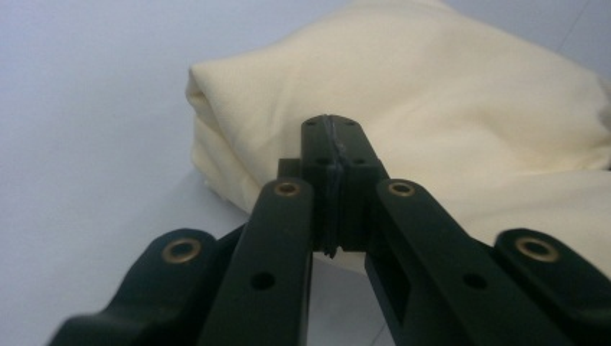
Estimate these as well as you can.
Relative to the camera, pixel (39, 133) is deeper than pixel (300, 260) by 7.8 cm.
From the viewpoint of this photo, pixel (461, 32) is 13.2 cm away.
Relative to the camera, pixel (515, 98) is deeper than pixel (172, 244) by 5.3 cm.
